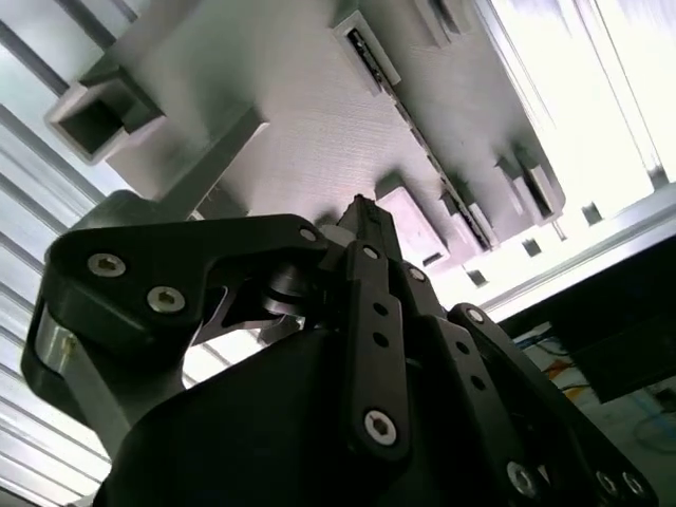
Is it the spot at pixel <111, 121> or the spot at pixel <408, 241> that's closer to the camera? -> The spot at pixel <111, 121>
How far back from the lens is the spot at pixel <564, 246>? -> 26.6 cm
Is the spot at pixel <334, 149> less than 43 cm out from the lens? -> Yep
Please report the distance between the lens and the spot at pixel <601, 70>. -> 21.0 cm
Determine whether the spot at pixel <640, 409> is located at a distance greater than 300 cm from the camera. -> Nope
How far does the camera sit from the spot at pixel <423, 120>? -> 22.3 cm
